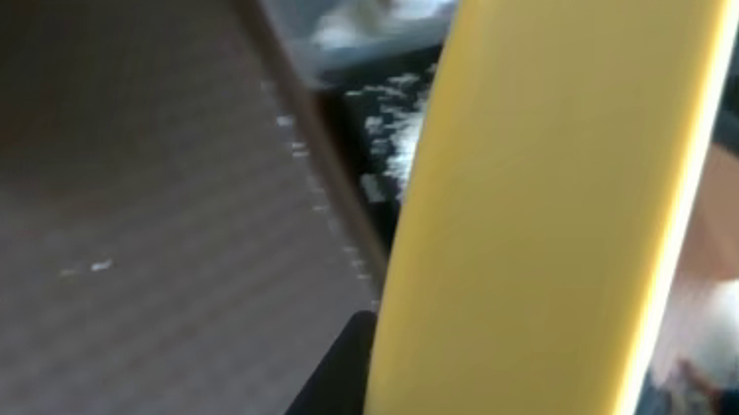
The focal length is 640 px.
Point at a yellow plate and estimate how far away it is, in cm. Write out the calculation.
Position in the image: (583, 66)
Edges: (437, 83), (703, 150)
Size in pixels = √((703 − 437)² + (150 − 83)²) = 274 px
Real size ≈ 2.7 cm
Depth = focal length × real size / size in pixels = 640 × 2.7 / 274 = 6.3 cm
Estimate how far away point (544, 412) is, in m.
0.059
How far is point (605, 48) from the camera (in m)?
0.061
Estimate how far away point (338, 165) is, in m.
0.502
